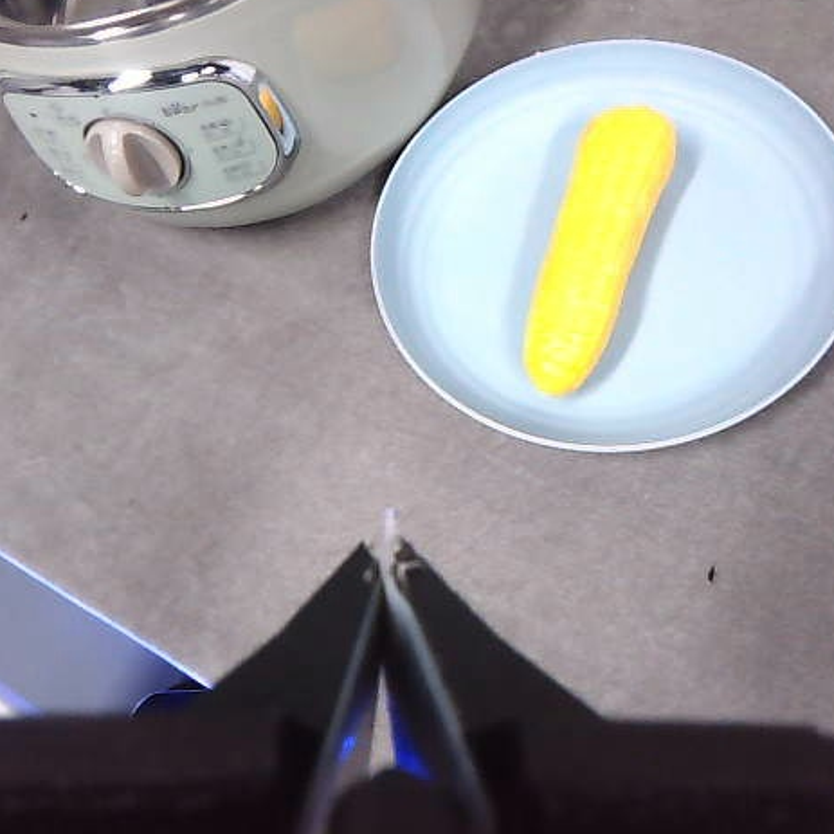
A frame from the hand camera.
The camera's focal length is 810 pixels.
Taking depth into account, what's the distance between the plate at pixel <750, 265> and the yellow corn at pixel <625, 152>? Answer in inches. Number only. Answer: 2.9
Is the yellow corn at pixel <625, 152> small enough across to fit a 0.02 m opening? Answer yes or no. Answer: No
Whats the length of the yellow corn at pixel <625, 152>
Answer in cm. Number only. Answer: 13.1
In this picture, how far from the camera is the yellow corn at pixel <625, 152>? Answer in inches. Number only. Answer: 13.4
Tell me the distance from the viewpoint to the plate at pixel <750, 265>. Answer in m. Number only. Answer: 0.349
